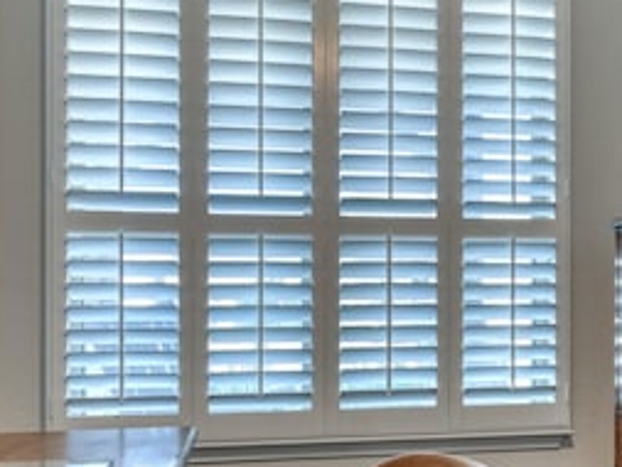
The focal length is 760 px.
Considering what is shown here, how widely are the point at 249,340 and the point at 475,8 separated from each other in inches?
55.9

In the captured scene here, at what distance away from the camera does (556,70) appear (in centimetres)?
275

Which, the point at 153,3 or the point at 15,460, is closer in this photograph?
the point at 15,460

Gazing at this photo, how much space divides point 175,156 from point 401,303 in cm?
91

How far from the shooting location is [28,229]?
8.51 ft

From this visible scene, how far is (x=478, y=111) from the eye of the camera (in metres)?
2.71

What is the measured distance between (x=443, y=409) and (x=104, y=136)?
1.47 m

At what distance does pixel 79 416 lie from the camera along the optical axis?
99.5 inches

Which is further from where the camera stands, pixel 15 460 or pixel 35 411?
pixel 35 411

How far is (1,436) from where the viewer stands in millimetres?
1885

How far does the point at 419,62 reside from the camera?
269 centimetres

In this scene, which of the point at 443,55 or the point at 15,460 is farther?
the point at 443,55

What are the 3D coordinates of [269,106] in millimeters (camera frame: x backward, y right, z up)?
(-2640, -130, 422)

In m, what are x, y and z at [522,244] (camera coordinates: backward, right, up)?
(-2.70, 0.77, -0.04)

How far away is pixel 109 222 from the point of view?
2.58m

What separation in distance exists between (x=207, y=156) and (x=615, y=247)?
1.42 m

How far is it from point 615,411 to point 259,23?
179 centimetres

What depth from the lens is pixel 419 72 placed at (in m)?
2.69

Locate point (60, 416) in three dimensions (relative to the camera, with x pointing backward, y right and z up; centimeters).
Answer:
(-252, -80, -60)

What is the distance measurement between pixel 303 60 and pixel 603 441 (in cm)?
177

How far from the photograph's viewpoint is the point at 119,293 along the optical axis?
256 centimetres
